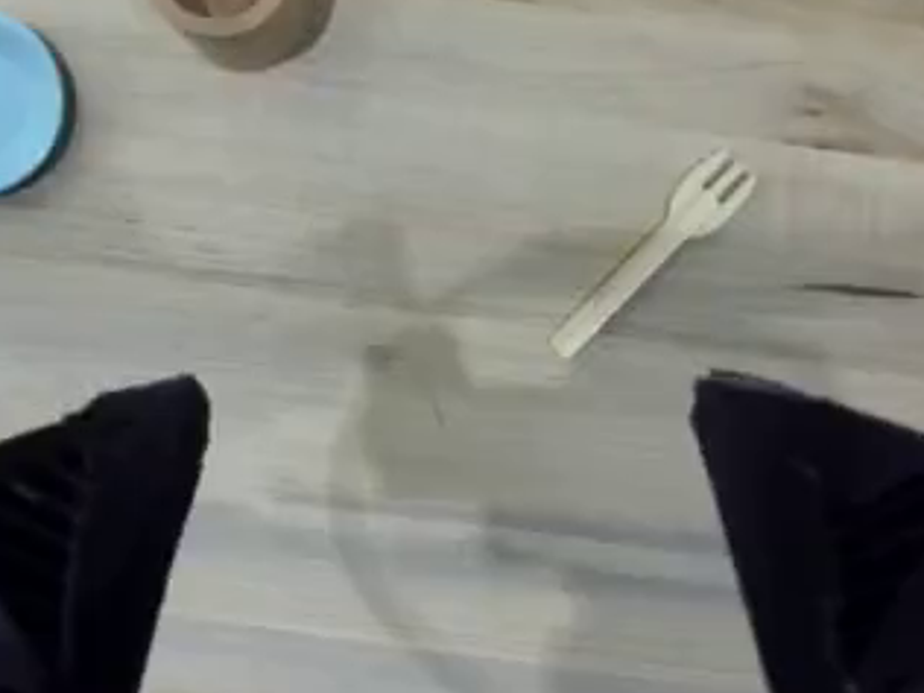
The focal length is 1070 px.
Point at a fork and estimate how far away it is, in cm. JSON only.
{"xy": [712, 194], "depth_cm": 45.3}
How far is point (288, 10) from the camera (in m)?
0.413
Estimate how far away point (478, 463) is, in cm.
46.2
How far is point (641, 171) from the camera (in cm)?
45.8
